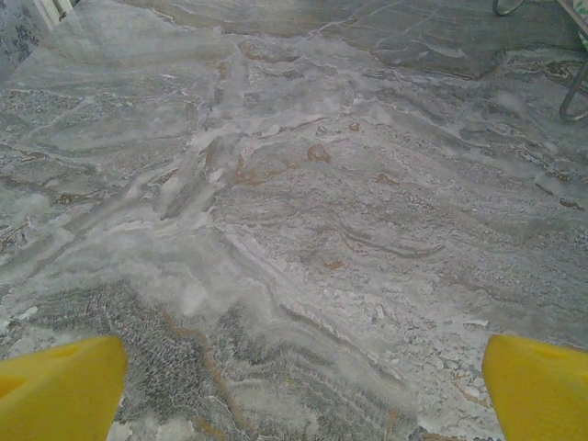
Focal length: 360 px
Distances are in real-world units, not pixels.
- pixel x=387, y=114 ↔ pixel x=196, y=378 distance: 0.19 m
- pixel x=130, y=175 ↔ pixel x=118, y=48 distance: 0.15 m
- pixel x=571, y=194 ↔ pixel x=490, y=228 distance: 0.06 m
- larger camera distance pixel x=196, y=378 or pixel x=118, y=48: pixel x=118, y=48
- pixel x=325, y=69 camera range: 0.27 m
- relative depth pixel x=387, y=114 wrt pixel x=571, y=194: 0.04 m
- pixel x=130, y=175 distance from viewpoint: 0.21 m
